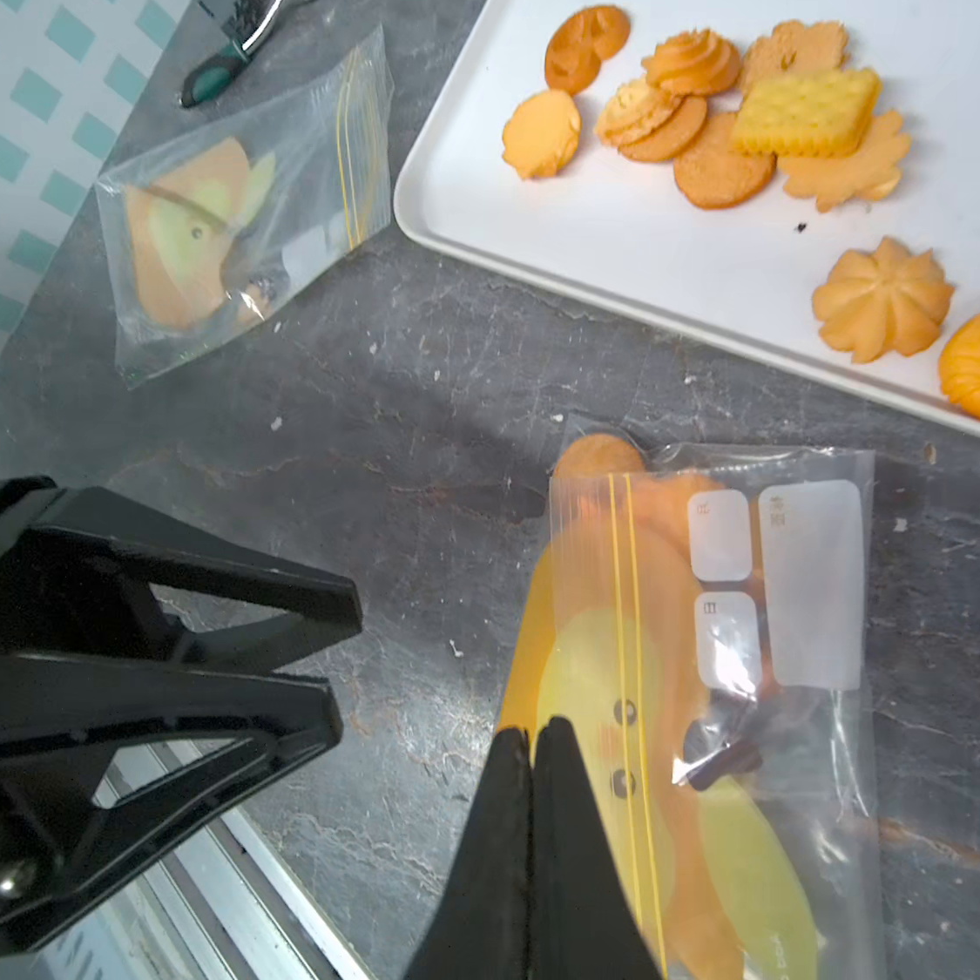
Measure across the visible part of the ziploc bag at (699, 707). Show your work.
Physical size ≈ 12.3 cm
Opposite edges: (502, 712), (866, 704)
Size in the image = √((866 − 502)² + (712 − 704)²) = 364 px
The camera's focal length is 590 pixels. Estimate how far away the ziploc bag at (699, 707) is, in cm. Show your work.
Distance from the camera = focal length × physical size / size in the image = 590 × 12.3 / 364 = 19.9 cm
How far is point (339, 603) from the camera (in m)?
0.157
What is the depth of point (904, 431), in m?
0.206
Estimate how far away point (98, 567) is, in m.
0.149
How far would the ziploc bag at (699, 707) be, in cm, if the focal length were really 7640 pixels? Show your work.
Distance from the camera = focal length × physical size / size in the image = 7640 × 12.3 / 364 = 258.2 cm
